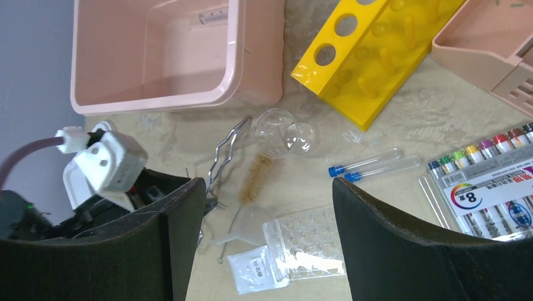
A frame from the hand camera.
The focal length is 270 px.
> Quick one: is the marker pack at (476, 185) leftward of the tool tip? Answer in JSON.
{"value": false}
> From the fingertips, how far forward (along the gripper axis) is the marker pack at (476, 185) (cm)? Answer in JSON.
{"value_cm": 5.9}
